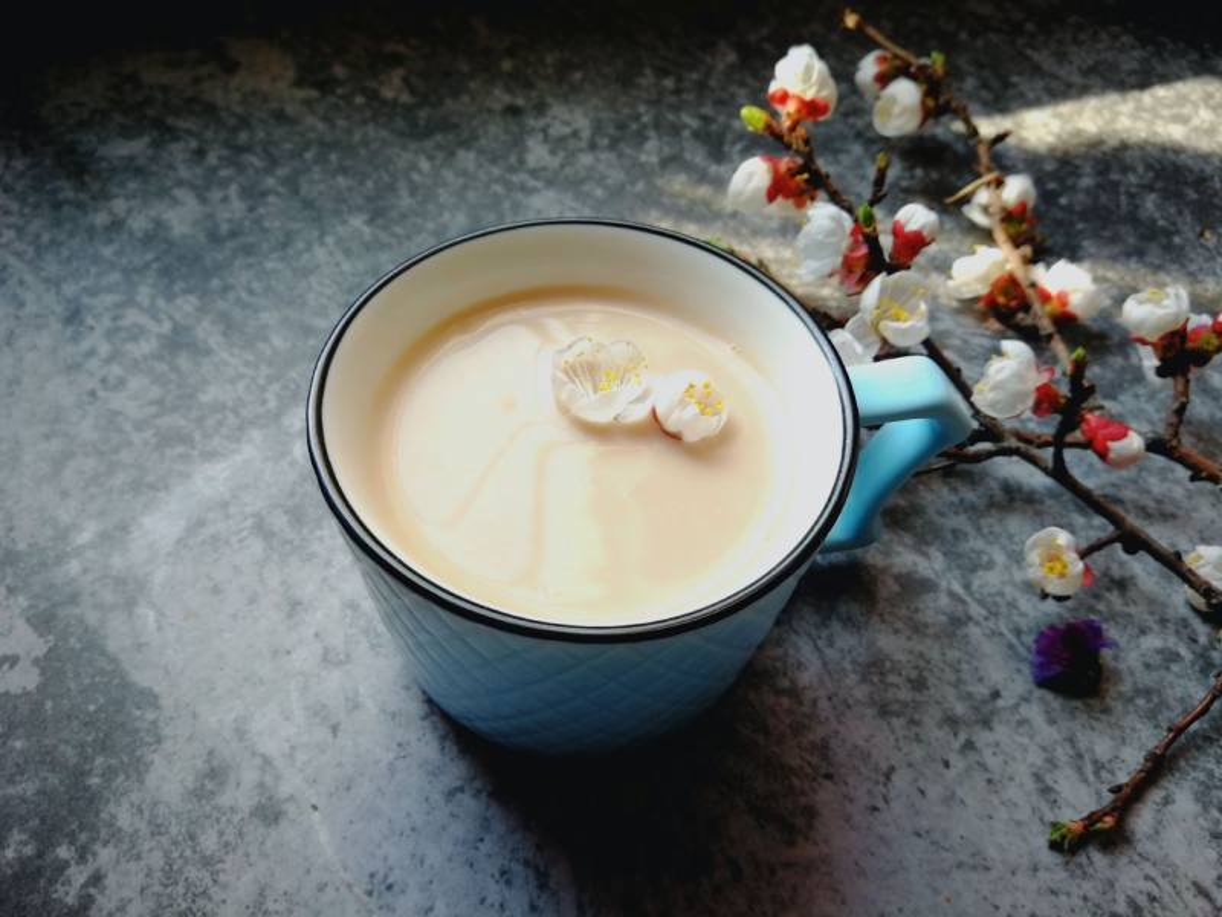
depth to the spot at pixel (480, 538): 29cm
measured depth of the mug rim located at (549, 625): 27cm
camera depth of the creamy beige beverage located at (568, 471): 30cm
